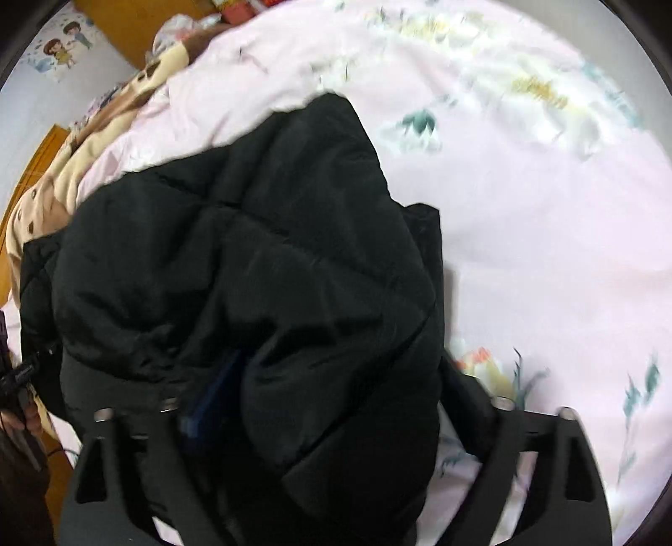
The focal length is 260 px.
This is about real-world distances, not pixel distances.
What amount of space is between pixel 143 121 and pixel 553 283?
2.627 feet

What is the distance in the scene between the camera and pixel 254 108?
0.790 ft

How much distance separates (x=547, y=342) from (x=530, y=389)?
27mm

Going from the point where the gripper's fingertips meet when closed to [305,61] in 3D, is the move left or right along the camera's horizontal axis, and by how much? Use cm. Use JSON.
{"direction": "left", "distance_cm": 3.7}

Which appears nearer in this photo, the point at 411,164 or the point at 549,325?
the point at 549,325

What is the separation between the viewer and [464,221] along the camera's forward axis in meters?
0.14

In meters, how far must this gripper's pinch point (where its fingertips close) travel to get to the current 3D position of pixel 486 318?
0.08

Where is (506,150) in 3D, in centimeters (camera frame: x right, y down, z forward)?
(11.9, -9.0, 13.2)

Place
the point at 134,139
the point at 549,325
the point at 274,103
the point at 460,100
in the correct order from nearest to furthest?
the point at 549,325 → the point at 460,100 → the point at 274,103 → the point at 134,139

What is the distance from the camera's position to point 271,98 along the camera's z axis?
9.28 inches

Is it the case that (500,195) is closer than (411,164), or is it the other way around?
(500,195)

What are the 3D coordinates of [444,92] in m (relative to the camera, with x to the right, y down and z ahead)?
(0.093, -0.160, 0.161)

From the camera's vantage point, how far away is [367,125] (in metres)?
0.19

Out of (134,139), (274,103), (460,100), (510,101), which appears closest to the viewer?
(510,101)

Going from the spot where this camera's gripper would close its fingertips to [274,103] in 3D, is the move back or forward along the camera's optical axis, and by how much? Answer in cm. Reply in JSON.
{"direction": "forward", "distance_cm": 10.5}

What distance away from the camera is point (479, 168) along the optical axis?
5.55 inches

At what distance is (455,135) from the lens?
0.15 metres

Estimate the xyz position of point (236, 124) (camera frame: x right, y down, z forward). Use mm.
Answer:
(-114, -184, 246)

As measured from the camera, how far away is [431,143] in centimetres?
16.2

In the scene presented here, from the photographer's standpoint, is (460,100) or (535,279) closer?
(535,279)

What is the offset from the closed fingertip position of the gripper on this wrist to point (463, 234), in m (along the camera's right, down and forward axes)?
(0.076, -0.065, 0.009)

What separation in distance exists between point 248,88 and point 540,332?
38.7 cm

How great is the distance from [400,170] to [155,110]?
736 mm

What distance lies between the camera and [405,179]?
6.41 inches

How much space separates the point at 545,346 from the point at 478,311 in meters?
0.05

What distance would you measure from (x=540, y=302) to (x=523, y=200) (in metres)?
0.06

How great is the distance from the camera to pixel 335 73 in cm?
21.6
